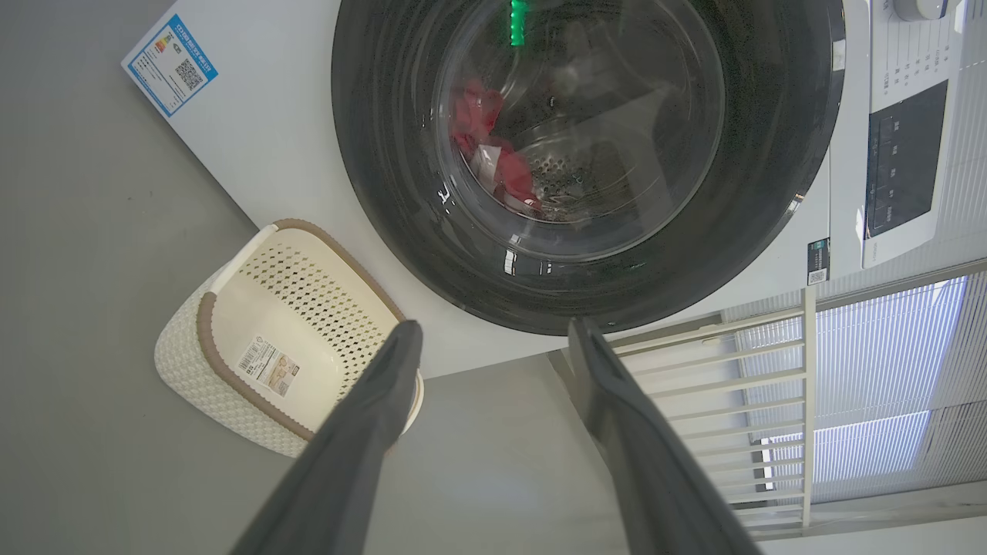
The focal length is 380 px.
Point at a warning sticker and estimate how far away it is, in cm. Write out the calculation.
Location: (268, 367)
Endpoints: (246, 349), (291, 381)
Apparent size = √((291 − 246)² + (381 − 349)²) = 55 px
Physical size ≈ 7.3 cm
Distance from the camera = focal length × physical size / apparent size = 380 × 7.3 / 55 = 50.4 cm
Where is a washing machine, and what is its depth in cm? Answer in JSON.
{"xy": [632, 163], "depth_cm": 45.4}
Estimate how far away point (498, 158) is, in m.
0.497
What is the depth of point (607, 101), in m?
0.437
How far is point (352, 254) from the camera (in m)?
0.523
